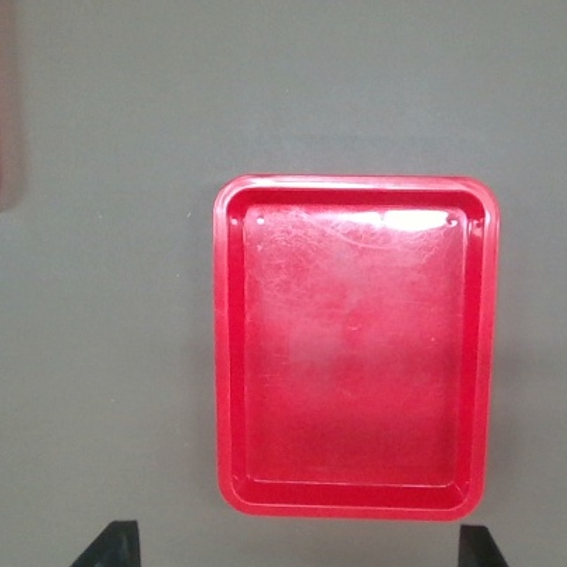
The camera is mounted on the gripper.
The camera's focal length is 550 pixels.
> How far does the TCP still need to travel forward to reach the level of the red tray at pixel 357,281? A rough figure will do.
approximately 38 centimeters
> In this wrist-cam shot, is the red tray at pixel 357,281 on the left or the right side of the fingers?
right
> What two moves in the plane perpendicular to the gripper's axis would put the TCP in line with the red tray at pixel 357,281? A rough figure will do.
right 3 centimeters, up 7 centimeters
